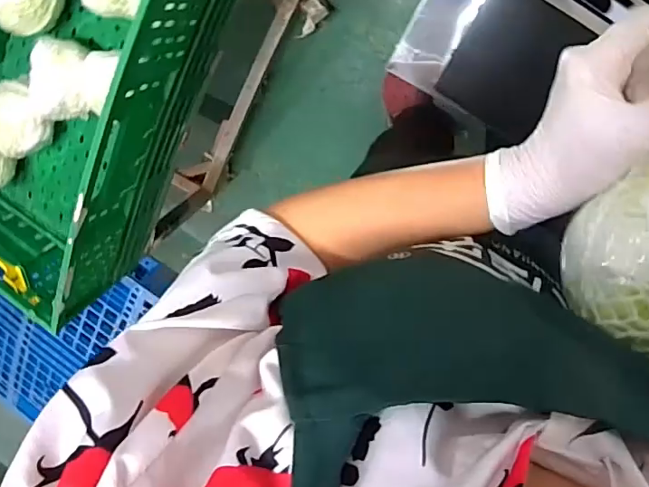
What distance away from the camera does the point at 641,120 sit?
24.8cm

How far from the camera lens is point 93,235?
0.78m

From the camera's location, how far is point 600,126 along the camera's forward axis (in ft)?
0.84

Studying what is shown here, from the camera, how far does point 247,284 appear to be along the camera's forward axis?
0.989 feet

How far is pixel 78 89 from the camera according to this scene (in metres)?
0.76

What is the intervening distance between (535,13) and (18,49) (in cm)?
85.2

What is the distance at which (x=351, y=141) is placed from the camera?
1335mm

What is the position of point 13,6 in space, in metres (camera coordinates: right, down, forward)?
(-0.480, -0.338, 0.695)

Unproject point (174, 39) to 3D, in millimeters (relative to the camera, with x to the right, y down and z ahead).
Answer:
(-199, -261, 676)

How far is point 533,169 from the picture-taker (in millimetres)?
293

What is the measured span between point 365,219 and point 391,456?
6.87 inches

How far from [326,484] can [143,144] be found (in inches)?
26.68

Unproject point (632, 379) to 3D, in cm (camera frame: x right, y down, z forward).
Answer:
(13.6, 6.6, 21.9)

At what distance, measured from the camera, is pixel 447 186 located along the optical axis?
0.34 m

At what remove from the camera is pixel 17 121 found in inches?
30.47
